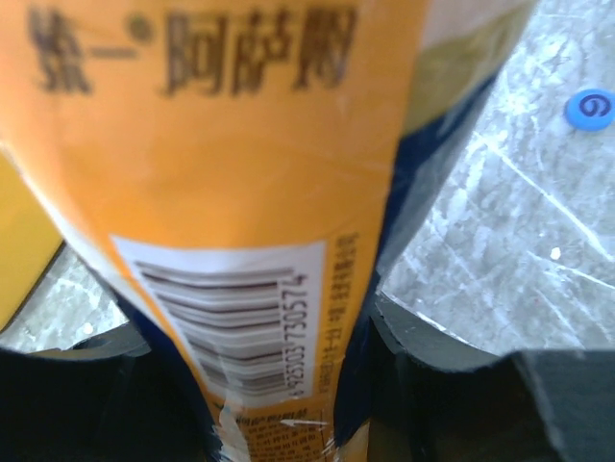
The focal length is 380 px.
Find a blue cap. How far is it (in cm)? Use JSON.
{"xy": [588, 108], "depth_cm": 27.3}
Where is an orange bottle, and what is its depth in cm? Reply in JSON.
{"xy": [241, 173], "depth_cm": 4.4}
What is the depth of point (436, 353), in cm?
7.1
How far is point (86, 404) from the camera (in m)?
0.053
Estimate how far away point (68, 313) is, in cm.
36.7
